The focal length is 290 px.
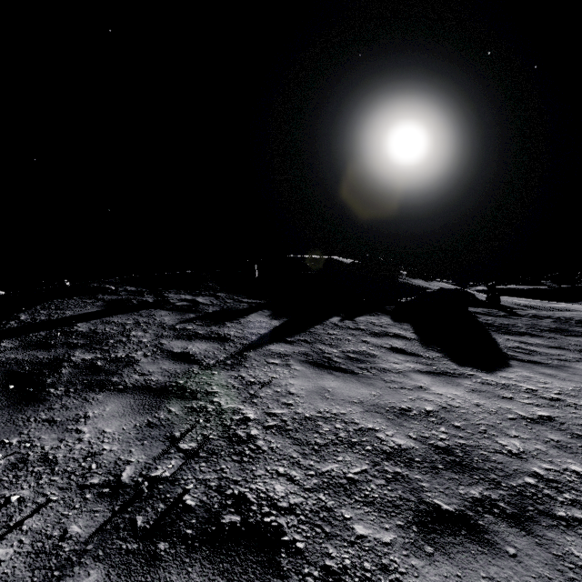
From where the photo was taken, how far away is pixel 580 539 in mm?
1850

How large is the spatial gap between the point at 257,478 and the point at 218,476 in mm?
310

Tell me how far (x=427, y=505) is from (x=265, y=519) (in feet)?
3.80

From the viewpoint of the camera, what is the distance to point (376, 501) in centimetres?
209

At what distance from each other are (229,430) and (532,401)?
12.6ft

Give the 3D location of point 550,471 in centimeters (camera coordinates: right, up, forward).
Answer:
(218, -152, 245)

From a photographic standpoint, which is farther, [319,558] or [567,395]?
[567,395]

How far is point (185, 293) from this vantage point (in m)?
9.82

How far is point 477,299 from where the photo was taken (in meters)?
15.1

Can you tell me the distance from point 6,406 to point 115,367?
1.24 metres

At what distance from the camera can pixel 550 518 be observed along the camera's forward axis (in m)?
2.00

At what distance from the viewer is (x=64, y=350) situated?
15.3ft

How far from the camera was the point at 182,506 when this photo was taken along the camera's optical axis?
200cm

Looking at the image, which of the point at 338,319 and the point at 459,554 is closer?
the point at 459,554

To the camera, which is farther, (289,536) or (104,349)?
(104,349)

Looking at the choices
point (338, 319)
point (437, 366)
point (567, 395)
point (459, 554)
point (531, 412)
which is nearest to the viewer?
point (459, 554)

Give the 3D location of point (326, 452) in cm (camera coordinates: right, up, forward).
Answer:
(31, -145, 261)

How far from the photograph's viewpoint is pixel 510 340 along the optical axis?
7340 millimetres

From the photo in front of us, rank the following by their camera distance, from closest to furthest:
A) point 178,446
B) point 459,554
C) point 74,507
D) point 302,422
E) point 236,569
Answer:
point 236,569 → point 459,554 → point 74,507 → point 178,446 → point 302,422

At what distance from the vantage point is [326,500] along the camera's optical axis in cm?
209

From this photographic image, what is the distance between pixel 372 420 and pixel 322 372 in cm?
145

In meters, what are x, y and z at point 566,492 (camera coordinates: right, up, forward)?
(2.11, -1.54, 2.23)

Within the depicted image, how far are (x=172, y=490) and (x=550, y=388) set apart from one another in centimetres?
516
